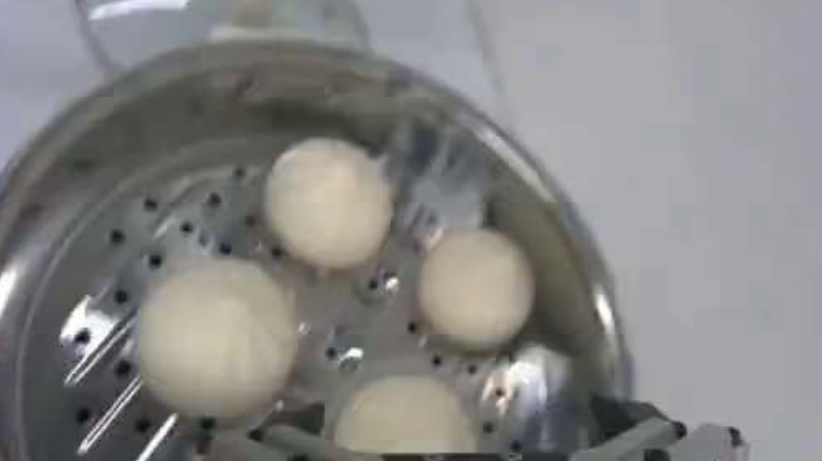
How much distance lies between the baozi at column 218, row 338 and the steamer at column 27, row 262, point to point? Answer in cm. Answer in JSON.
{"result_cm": 9.0}

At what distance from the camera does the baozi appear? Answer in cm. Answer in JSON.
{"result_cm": 24.0}

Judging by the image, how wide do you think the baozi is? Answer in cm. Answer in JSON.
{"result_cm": 7.1}

